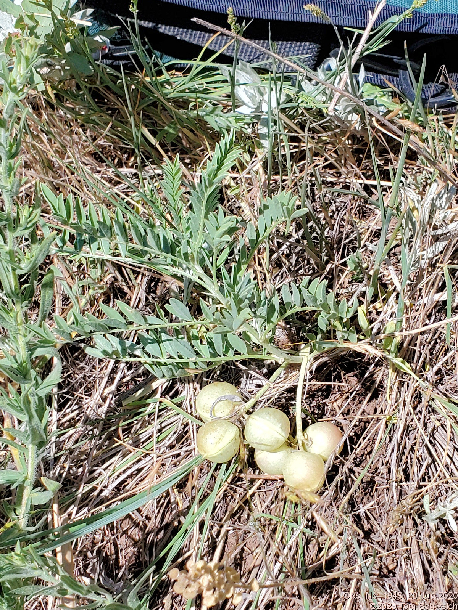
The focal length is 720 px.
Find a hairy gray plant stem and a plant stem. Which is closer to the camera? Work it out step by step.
Hairy gray plant stem: at (28, 486), depth: about 29.5 cm
Plant stem: at (299, 397), depth: about 32.6 cm
Comparison: 29.5 < 32.6
Answer: hairy gray plant stem
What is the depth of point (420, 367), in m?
0.359
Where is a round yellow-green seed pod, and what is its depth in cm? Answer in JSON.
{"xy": [213, 396], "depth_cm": 33.5}
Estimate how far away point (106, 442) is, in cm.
36.6
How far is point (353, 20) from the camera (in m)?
0.362
